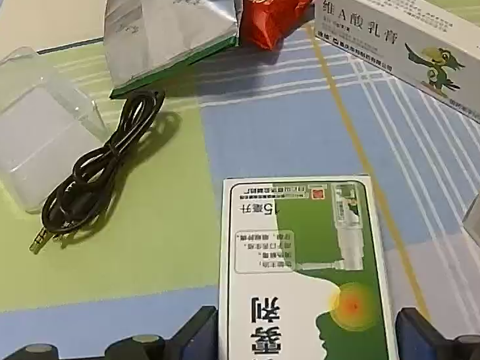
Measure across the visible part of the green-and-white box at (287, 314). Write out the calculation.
Real span ≈ 5.2 cm
Endpoints: (219, 316), (391, 312)
Span in the image = sqrt((391 - 219)^2 + (316 - 312)^2) = 172 px
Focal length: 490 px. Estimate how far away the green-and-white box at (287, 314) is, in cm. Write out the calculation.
Depth = focal length * real span / span in the image = 490 * 5.2 / 172 = 14.8 cm
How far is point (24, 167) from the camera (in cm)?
21.7
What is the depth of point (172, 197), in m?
0.212
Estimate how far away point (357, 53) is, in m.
0.268
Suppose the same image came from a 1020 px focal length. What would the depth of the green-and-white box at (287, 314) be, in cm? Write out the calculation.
Depth = focal length * real span / span in the image = 1020 * 5.2 / 172 = 30.8 cm
